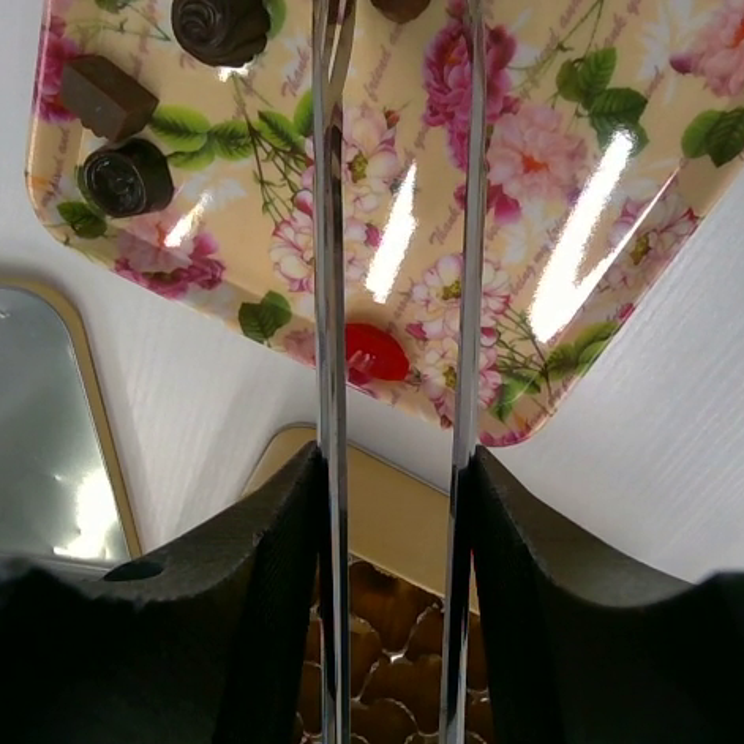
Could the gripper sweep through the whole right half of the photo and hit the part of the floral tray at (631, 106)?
yes
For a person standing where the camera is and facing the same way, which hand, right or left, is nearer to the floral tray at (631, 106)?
right
